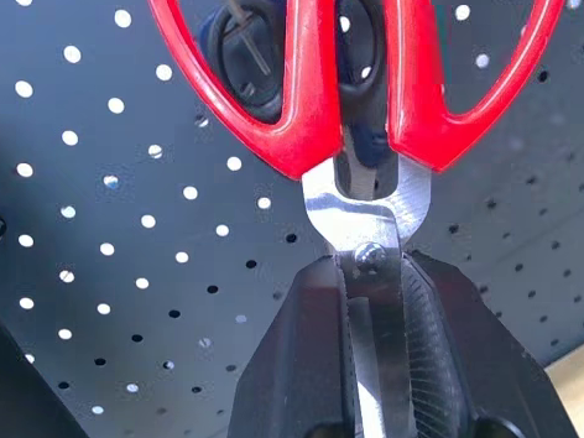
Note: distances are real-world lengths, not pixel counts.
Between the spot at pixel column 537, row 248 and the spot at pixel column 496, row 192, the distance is 49 mm.
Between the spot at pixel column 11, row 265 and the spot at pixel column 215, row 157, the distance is 106 mm.
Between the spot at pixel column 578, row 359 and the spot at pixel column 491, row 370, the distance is 288 mm.
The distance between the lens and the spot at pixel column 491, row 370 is 63 mm.
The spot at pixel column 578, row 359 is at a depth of 294 mm.
